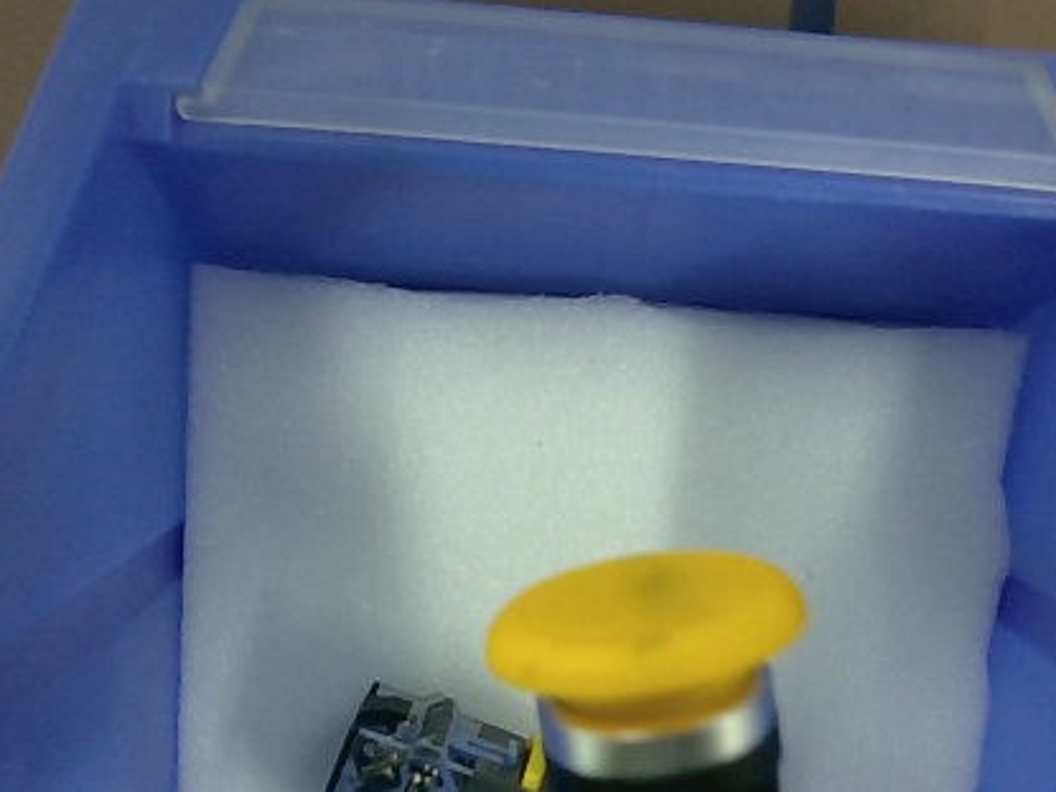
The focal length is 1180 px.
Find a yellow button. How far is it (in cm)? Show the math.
Location: (617, 640)
Opposite edges: (499, 674), (803, 598)
Size in the image = √((803 - 499)² + (674 - 598)²) = 313 px
Real size ≈ 4.2 cm
Distance from the camera = focal length × real size / size in the image = 1180 × 4.2 / 313 = 15.8 cm
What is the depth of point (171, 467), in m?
0.230
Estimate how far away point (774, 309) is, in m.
0.245
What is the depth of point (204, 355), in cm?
23.3
